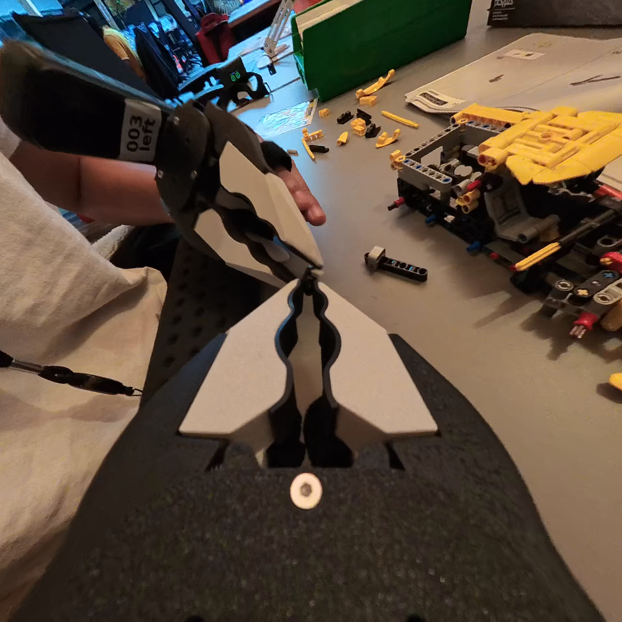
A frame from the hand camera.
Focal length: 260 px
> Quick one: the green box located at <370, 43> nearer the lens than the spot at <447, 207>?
No.
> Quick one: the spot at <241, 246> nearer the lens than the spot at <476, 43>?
Yes.
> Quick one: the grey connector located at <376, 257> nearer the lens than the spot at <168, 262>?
Yes.
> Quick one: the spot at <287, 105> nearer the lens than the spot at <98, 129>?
No.
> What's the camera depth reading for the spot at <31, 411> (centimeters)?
17.7
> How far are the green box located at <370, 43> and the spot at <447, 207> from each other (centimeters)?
42.8
